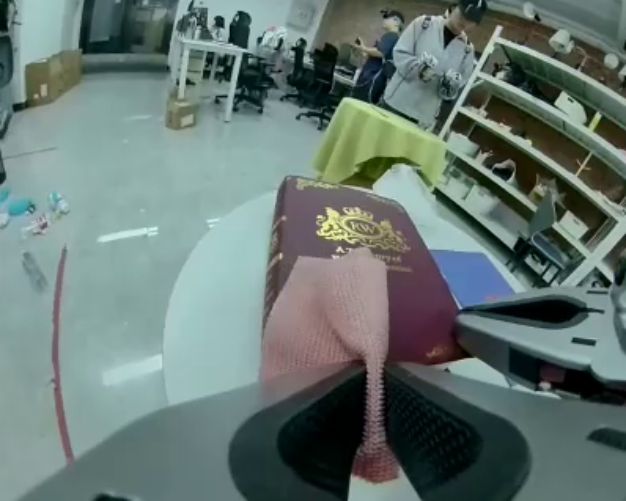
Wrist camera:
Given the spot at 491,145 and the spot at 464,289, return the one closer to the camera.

the spot at 464,289

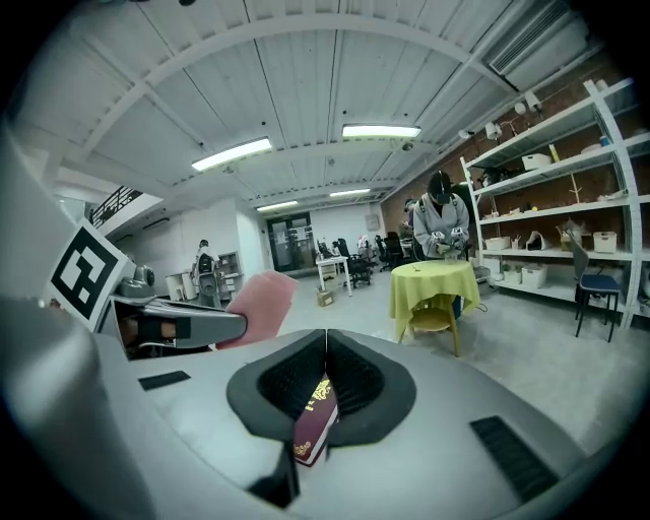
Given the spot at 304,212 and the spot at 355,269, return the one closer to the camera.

the spot at 355,269

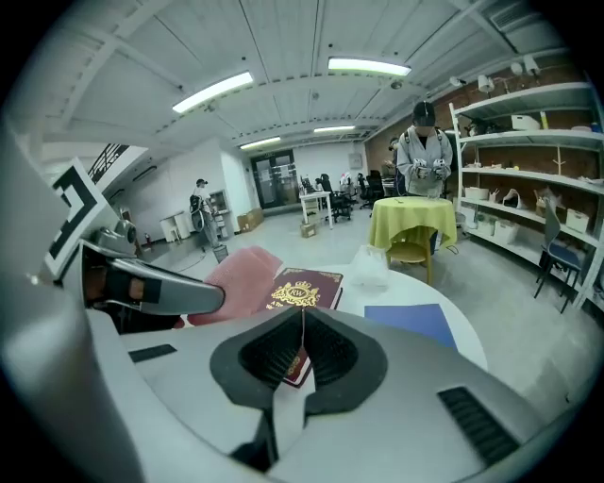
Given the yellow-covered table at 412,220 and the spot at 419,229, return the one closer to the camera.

the yellow-covered table at 412,220

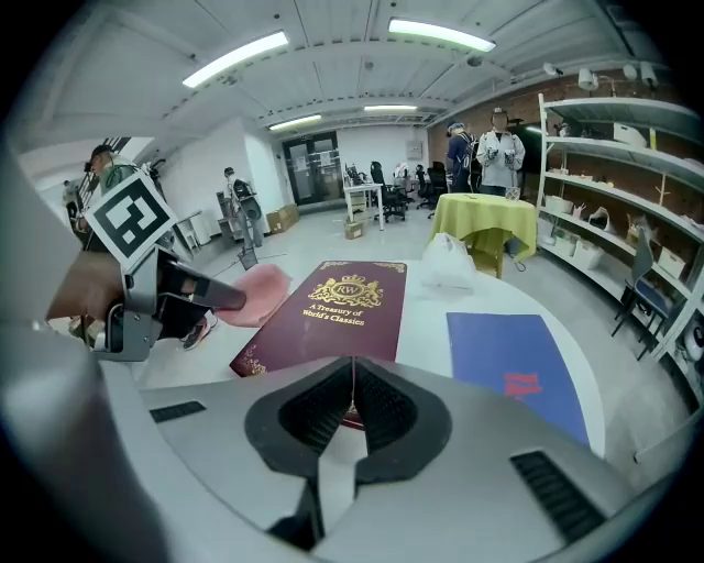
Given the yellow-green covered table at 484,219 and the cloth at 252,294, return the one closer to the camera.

the cloth

